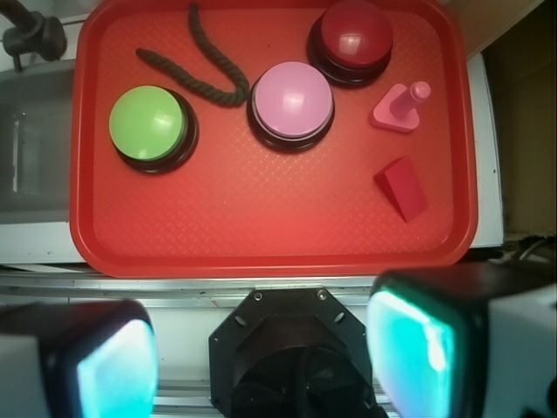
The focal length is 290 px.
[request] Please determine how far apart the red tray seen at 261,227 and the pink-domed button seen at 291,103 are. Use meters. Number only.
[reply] 0.119
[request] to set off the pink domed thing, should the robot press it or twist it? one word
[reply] Press
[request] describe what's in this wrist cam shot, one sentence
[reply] A red tray holds three domed buttons in green, pink and red, along with a dark rope, a pink peg-like piece and a red wedge, with the open gripper at the bottom of the view.
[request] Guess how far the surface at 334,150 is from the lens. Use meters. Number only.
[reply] 0.287
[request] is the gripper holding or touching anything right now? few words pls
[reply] No, nothing between the fingers
